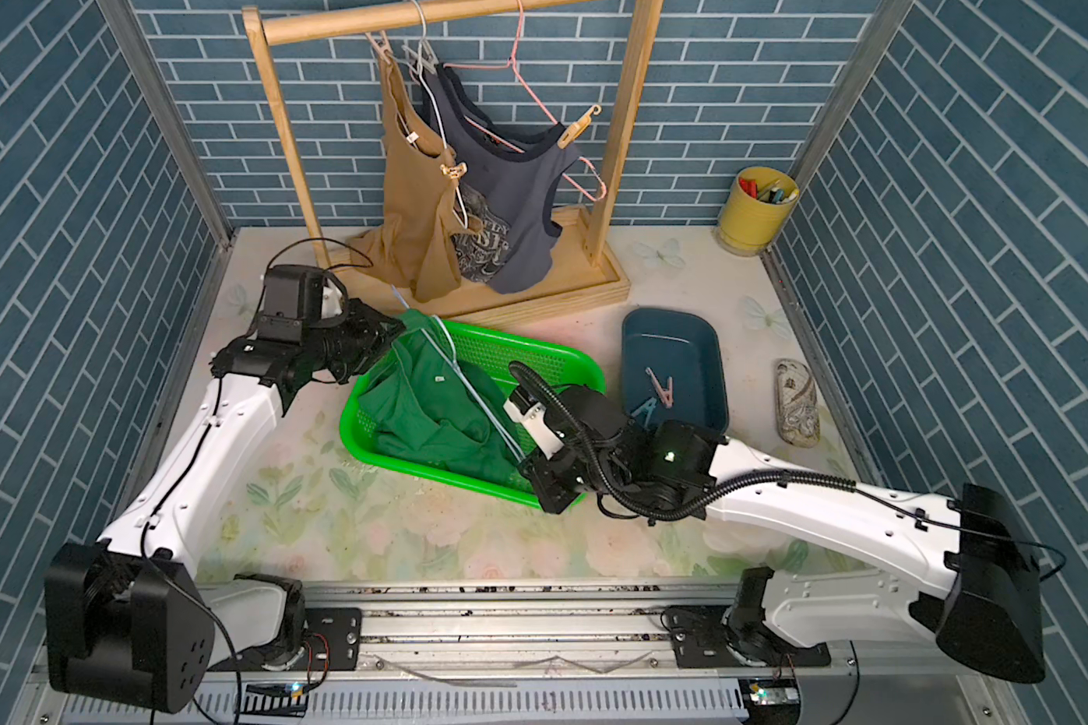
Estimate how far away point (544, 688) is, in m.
0.722
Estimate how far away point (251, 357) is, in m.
0.572
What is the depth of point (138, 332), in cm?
96.5
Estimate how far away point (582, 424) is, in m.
0.564
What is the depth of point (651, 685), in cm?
72.4
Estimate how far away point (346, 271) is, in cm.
114.9
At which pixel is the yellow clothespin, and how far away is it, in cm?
(572, 134), 77.1 cm
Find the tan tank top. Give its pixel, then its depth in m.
(423, 244), 0.944 m
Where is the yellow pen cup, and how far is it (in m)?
(760, 198), 1.156 m
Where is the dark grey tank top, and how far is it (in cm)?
(506, 227), 100.1 cm
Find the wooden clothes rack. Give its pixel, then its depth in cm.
(600, 277), 115.6 cm
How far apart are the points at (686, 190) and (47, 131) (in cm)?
109.6
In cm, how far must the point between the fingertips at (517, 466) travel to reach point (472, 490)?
7.3
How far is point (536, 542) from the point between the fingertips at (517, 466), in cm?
15.2
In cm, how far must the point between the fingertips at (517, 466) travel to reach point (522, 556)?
15.7
